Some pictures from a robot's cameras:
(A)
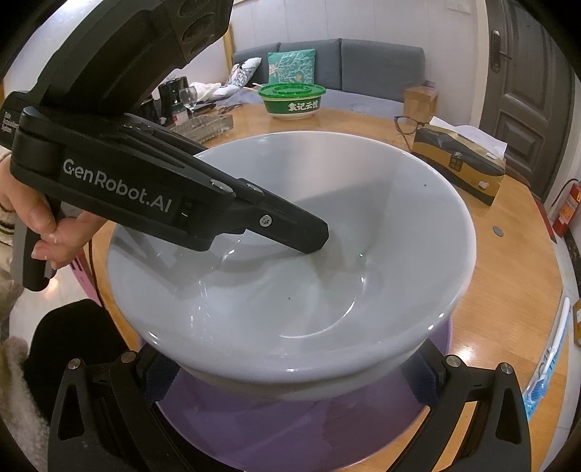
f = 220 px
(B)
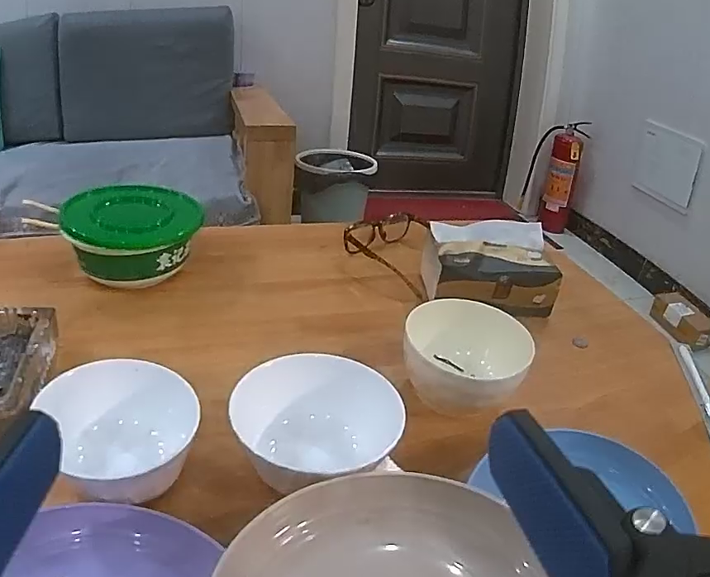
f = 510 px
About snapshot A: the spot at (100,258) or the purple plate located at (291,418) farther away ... The spot at (100,258)
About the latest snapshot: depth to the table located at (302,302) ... 567 millimeters
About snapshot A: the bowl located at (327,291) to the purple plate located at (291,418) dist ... 88 millimeters
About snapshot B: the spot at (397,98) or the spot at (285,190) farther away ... The spot at (397,98)
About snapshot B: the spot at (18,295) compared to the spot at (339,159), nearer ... The spot at (18,295)
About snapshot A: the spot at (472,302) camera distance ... 153 millimeters
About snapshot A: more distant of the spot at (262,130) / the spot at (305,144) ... The spot at (262,130)
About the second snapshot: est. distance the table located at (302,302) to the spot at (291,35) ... 1432 millimeters
